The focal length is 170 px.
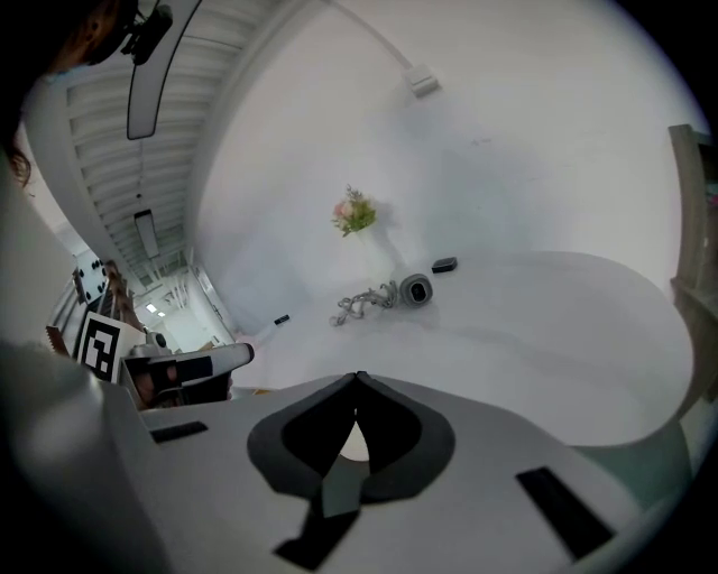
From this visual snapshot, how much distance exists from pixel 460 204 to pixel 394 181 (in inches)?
9.16

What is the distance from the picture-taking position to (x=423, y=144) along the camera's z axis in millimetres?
414

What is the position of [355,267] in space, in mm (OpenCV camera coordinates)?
(-11, -105, 756)

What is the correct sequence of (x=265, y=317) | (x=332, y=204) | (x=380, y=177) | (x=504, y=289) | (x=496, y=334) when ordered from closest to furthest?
(x=496, y=334) < (x=504, y=289) < (x=380, y=177) < (x=332, y=204) < (x=265, y=317)

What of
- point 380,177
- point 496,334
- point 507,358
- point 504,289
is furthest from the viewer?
point 380,177

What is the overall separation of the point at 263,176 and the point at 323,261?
60.3cm

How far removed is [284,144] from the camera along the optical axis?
0.613m

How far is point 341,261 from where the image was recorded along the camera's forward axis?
2.552 ft

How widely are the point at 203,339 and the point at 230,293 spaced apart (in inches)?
117.48

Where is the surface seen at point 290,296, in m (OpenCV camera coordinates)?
(-0.465, 0.041, 1.121)

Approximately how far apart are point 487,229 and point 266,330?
3.174 ft

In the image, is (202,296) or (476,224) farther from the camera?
(202,296)

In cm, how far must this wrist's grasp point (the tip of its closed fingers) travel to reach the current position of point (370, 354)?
19.0

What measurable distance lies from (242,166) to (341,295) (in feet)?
3.363

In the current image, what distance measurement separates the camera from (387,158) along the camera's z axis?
486 millimetres

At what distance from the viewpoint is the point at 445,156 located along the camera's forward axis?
404 mm

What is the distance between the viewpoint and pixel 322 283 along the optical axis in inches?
35.59

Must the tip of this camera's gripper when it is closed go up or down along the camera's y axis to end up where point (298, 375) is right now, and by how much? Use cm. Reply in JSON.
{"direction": "down", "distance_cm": 11.9}

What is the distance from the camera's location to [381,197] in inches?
22.10

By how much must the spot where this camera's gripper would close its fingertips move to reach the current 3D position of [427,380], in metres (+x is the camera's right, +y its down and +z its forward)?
(0.095, 0.060, 0.082)

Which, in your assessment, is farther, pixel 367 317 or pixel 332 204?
pixel 332 204

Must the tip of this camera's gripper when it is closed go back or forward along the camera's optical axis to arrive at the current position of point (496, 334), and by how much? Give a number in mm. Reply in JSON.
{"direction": "forward", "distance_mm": 85}

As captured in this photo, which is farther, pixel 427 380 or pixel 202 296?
pixel 202 296

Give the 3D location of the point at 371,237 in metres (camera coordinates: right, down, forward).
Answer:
(0.048, -0.180, 0.551)

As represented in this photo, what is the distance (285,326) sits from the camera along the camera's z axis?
25.35 inches

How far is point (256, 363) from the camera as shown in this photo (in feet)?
1.462

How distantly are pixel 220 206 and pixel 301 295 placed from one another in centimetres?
106.7
